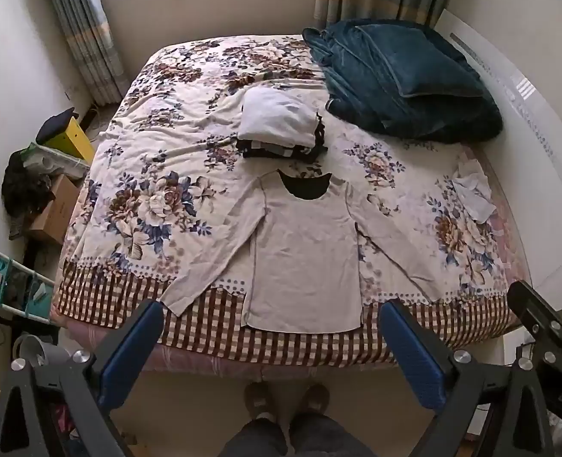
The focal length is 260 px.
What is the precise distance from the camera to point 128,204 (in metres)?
0.793

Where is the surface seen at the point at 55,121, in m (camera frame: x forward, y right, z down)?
(1.127, -1.452, -0.692)

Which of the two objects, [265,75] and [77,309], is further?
[265,75]

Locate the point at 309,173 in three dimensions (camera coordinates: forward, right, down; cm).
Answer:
(88.5, 9.7, -18.8)

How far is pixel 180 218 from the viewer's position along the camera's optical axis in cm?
77.4

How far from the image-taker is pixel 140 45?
144.3cm

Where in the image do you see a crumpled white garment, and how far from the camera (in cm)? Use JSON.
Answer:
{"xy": [474, 190], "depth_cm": 87.7}

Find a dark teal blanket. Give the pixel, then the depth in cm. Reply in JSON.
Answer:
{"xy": [405, 78], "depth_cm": 83.3}

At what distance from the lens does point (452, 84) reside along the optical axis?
2.509 feet

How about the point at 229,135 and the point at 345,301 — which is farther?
the point at 229,135

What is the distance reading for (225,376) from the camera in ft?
2.080

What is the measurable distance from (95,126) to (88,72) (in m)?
0.487

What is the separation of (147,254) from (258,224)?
34.9 centimetres

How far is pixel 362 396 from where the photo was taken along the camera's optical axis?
0.961 m

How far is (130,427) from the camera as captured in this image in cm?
82.4

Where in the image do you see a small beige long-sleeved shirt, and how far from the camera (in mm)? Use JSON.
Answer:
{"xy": [305, 250], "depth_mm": 737}

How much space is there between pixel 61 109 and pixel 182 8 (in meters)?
1.178

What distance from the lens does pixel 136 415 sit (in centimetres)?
85.8

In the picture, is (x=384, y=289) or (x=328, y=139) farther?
(x=328, y=139)

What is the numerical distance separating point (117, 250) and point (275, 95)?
742 millimetres

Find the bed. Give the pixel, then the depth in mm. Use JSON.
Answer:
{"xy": [148, 155], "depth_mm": 888}
